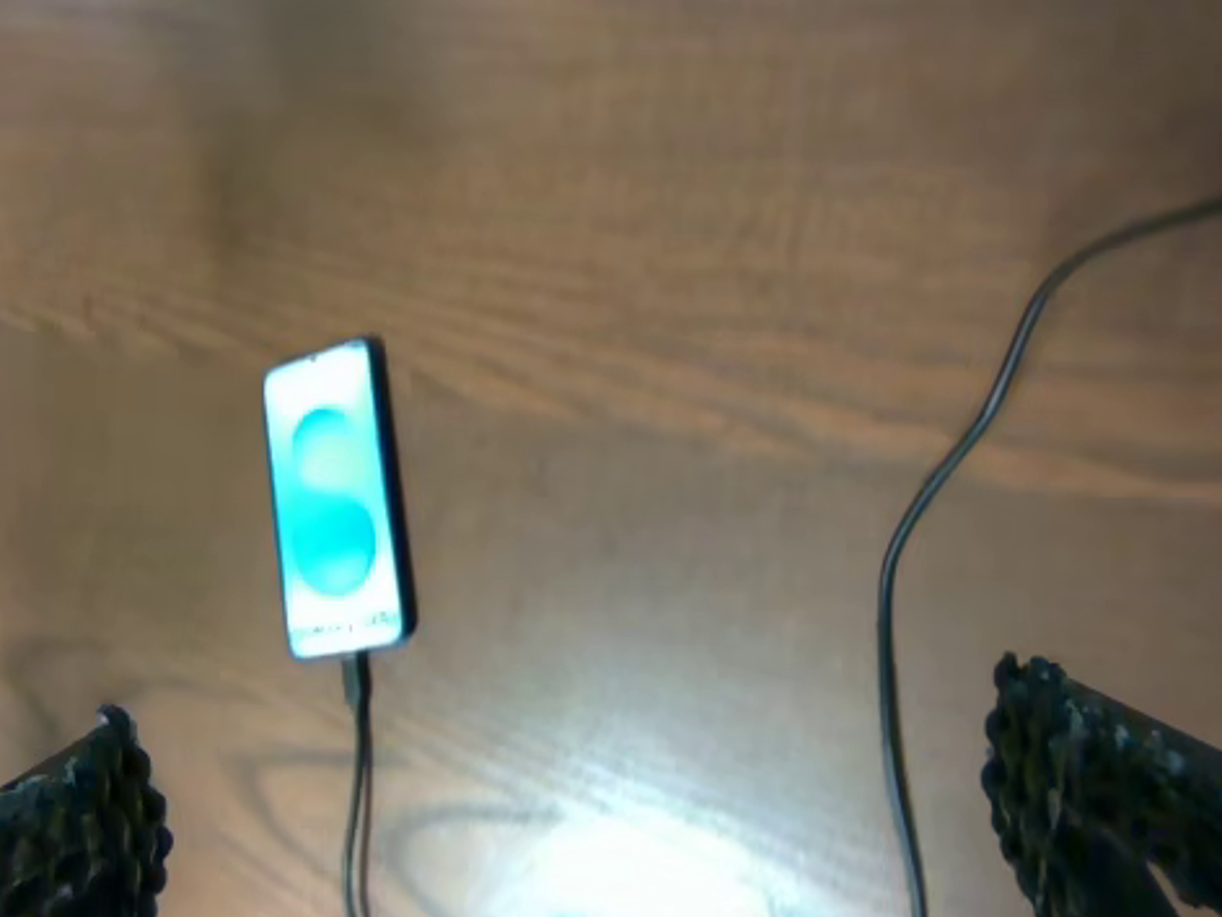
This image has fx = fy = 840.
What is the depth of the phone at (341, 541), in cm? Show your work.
True size ~ 15.9 cm
Endpoints: (318, 353), (355, 651)
Size in the image = sqrt((355 - 318)**2 + (651 - 353)**2) = 300 px
Distance = focal length * true size / size in the image = 840 * 15.9 / 300 = 44.5 cm
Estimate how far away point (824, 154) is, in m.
0.363
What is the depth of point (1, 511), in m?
0.560
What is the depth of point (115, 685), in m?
0.500
